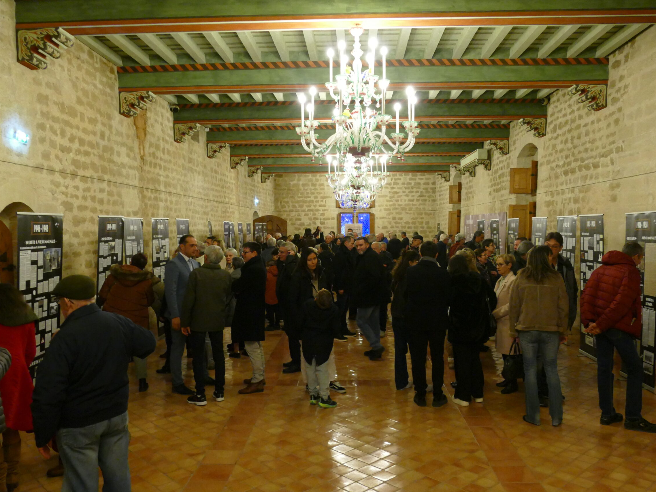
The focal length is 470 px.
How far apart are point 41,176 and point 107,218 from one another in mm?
1296

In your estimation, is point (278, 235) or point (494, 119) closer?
point (494, 119)

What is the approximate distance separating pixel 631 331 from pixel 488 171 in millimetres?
9690

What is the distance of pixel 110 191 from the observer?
21.6 ft

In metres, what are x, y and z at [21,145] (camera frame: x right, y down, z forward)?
(-3.04, -1.00, 4.73)

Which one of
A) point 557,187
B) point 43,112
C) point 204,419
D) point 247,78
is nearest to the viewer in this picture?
point 204,419

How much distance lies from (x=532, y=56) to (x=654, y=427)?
4.90 meters

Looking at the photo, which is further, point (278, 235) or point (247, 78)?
point (278, 235)

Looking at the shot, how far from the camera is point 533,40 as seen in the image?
231 inches

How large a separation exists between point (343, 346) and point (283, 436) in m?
2.96

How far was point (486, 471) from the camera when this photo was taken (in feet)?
10.6

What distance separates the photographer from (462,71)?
251 inches

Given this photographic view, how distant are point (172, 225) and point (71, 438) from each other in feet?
22.8

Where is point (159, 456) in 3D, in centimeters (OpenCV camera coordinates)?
(-125, 157, 353)

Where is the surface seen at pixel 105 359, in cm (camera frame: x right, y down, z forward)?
(-105, 53, 223)

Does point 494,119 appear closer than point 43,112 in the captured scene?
No

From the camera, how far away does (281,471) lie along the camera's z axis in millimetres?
3295

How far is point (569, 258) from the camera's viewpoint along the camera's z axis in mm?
7088

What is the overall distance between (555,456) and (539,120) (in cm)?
715

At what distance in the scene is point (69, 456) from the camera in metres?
2.22

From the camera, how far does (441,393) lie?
14.8 ft

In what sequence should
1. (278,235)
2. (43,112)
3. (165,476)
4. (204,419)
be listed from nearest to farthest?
(165,476) → (204,419) → (43,112) → (278,235)

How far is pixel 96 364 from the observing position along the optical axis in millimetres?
2199
